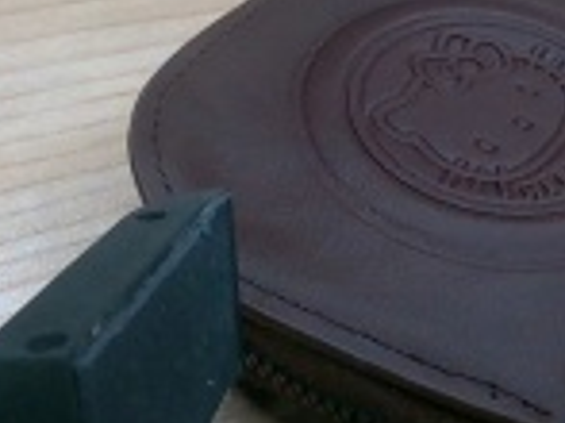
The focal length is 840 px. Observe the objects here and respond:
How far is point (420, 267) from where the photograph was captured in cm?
11.4

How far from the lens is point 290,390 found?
0.116 metres

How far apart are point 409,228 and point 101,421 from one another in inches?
2.31

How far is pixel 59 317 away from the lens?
0.074 m

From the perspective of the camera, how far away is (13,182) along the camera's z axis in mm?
158

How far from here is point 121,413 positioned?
0.073 m

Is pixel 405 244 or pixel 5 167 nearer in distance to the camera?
pixel 405 244

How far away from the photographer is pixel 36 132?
165 mm

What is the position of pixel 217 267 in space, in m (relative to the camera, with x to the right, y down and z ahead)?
(-0.006, 0.006, 0.090)

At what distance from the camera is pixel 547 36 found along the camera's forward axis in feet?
0.473

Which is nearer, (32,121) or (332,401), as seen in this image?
(332,401)

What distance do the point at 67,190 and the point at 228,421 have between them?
0.172 feet

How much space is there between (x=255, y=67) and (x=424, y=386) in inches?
2.30

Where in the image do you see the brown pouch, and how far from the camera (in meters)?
[463,201], 0.121 meters

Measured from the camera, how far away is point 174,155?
0.123 m

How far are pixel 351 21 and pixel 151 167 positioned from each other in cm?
4.5

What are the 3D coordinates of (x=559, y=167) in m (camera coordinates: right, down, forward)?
(0.043, -0.007, 0.125)

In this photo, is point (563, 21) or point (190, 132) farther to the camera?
point (563, 21)
